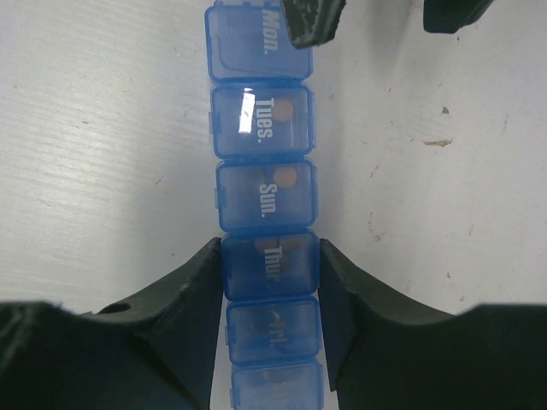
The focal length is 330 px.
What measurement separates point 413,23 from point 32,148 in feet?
0.586

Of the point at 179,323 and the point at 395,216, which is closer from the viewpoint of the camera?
the point at 179,323

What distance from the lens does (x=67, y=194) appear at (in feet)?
0.456

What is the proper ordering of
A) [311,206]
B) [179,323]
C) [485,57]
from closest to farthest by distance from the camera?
[179,323]
[311,206]
[485,57]

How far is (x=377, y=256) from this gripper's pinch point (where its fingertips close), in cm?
5.7

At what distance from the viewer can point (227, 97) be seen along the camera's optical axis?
12.4 centimetres

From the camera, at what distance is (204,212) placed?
0.150 metres

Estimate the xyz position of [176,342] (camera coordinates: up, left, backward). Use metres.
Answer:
(-0.030, 0.022, -0.073)

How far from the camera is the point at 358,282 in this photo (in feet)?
0.312

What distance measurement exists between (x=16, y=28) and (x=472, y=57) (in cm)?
20.3

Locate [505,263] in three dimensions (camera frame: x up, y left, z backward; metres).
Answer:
(-0.031, -0.128, -0.182)

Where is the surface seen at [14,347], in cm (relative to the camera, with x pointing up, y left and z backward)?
(-1.4, 2.6, -3.2)

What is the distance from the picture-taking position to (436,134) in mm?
166

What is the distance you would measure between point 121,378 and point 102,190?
0.106 m

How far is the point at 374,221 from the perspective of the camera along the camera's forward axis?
0.165m

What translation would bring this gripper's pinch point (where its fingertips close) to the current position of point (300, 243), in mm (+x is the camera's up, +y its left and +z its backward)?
(3, -12, 16)

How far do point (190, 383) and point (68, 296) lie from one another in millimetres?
91

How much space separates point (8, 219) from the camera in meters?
0.136

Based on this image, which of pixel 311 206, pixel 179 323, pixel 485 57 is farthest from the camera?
pixel 485 57

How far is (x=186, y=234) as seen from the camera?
0.491 feet

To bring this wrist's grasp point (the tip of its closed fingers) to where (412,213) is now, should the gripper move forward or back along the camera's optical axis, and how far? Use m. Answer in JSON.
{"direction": "forward", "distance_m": 0.019}

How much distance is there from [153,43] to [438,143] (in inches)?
5.55

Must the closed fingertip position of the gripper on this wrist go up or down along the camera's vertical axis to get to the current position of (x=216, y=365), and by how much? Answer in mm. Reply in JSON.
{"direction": "down", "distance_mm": 58}

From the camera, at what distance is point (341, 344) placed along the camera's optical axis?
0.097 metres

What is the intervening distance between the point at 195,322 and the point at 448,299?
0.481 ft

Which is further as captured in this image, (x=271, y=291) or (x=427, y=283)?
(x=427, y=283)

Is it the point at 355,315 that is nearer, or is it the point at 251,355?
the point at 355,315
